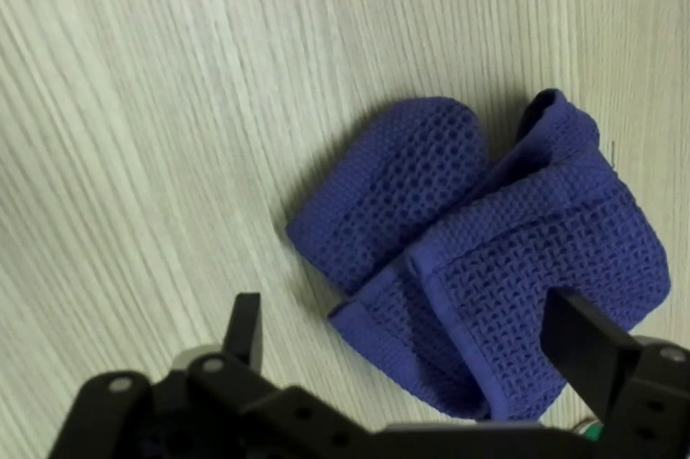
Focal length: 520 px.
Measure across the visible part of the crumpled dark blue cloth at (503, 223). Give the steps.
Actual span ≈ 15.5 cm
Edge pixels: (362, 356), (599, 134)
Span in the image = √((599 - 362)² + (356 - 134)²) = 325 px
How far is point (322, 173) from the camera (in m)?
0.221
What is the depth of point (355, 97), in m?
0.217
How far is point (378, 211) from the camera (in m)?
0.210
